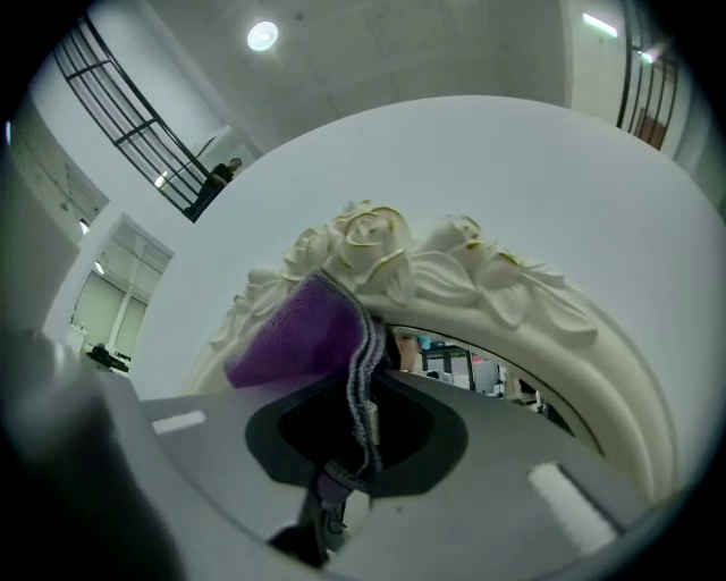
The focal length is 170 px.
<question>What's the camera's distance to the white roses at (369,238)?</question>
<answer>104 mm.</answer>
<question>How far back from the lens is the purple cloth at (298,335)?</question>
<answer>103 mm.</answer>
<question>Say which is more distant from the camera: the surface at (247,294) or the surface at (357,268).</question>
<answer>The surface at (247,294).</answer>
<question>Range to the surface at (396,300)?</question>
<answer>101 mm.</answer>
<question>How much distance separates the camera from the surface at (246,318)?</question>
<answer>139 mm.</answer>
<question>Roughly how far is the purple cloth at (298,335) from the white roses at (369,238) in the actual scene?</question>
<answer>75 mm.</answer>
